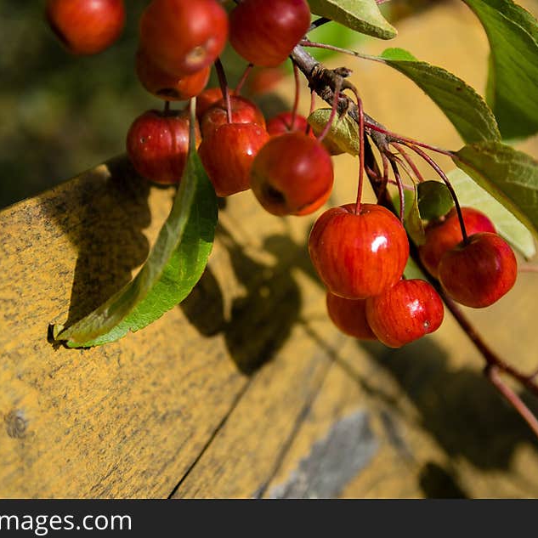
Q1. Is it the thin red stem located at [447, 184] or the green leaf located at [159, 266] that's closer to the camera?
A1. green leaf

Q2. In the real world, how wide is the shiny red fruit located at [358, 250]? Answer in millimetres. Roughly is fine. Number only.
A2. 21

Q3. Can you estimate how long the cluster of red berries located at [383, 260] is? Answer in millimetres. Roughly is fine. Number only.
A3. 43

Q4. For the log: distance between the shiny red fruit located at [358, 250] and the thin red stem located at [447, 184]? Answer in millimetres. Roughly is fine. Number only.
A4. 31

